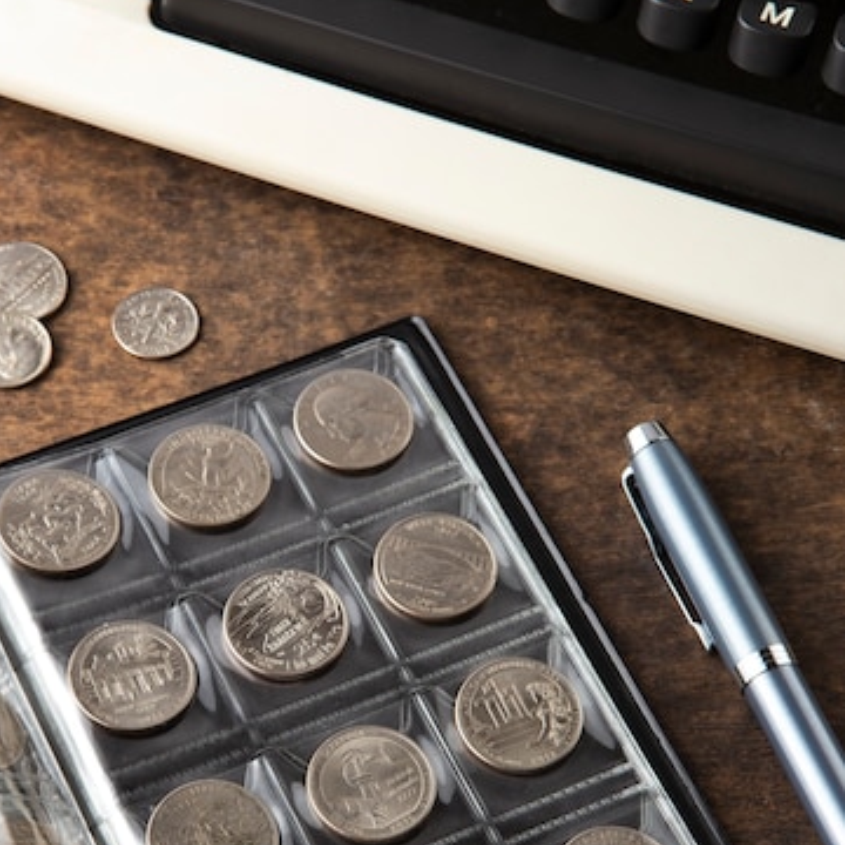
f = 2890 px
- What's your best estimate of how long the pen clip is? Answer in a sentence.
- Measured end to end, the pen clip is approximately 38 millimetres.
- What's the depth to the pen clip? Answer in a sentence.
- The pen clip lies at roughly 549 millimetres from the camera.
